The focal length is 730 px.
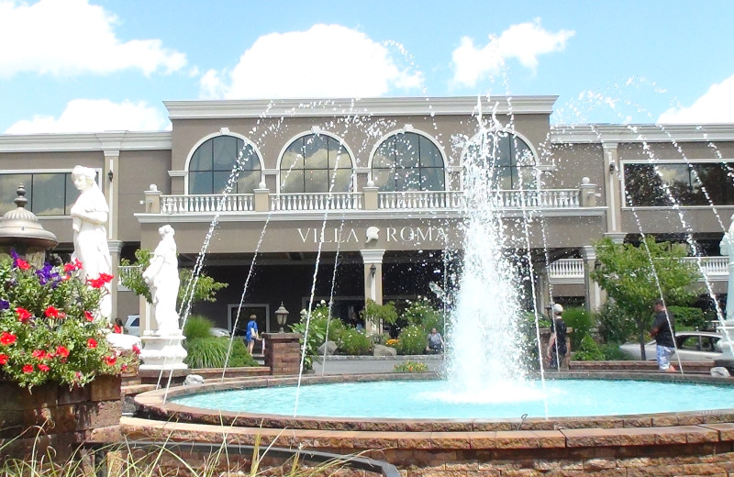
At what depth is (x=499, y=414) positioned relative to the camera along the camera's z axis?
752 centimetres

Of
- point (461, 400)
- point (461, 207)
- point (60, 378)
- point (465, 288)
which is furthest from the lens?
point (461, 207)

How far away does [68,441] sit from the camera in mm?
5012

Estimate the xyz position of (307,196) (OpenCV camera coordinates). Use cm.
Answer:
(-231, -163, 2862)

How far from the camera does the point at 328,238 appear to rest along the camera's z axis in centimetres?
2712

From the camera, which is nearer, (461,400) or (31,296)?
(31,296)

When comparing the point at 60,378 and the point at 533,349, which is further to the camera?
the point at 533,349

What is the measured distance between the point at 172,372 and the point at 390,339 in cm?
1448

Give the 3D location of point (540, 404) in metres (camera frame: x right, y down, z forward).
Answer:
(1.98, 1.89, 8.35)

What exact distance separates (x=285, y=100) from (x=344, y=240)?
24.9 feet

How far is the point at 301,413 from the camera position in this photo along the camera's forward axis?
26.2ft

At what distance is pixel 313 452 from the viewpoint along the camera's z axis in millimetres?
4199

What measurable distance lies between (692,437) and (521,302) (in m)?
27.3

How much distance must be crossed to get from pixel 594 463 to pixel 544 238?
21738mm

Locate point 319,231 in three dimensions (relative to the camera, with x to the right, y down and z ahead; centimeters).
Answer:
(-173, -25, 2689)

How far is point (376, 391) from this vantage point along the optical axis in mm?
10367

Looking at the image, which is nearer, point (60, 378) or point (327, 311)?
point (60, 378)

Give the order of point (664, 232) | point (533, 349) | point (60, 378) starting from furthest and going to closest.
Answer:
1. point (664, 232)
2. point (533, 349)
3. point (60, 378)

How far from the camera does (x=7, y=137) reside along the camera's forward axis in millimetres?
32125

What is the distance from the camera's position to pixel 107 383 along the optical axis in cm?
528

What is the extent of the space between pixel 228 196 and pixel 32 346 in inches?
918

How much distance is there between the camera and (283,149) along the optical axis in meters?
31.5

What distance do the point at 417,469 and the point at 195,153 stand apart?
91.9ft
